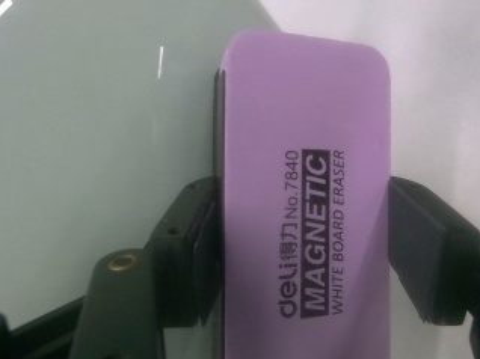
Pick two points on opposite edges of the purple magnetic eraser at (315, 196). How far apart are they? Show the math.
Physical span ~ 4.2 cm
Edge pixels: (224, 196), (385, 196)
Span in the image = 385 - 224 = 161 px
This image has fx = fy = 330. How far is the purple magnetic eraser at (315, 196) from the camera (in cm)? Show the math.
Depth = focal length * physical span / span in the image = 330 * 4.2 / 161 = 8.6 cm
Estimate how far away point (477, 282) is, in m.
0.063
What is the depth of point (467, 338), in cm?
14.6
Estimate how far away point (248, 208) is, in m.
0.079
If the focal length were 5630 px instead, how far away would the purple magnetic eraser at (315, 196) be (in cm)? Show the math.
Depth = focal length * physical span / span in the image = 5630 * 4.2 / 161 = 146.9 cm
